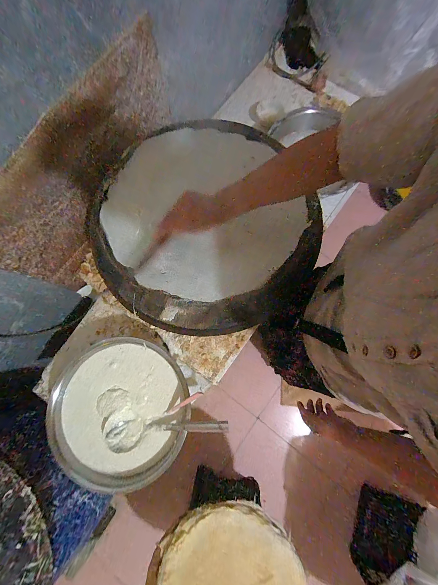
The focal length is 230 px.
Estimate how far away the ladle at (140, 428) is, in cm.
64.4
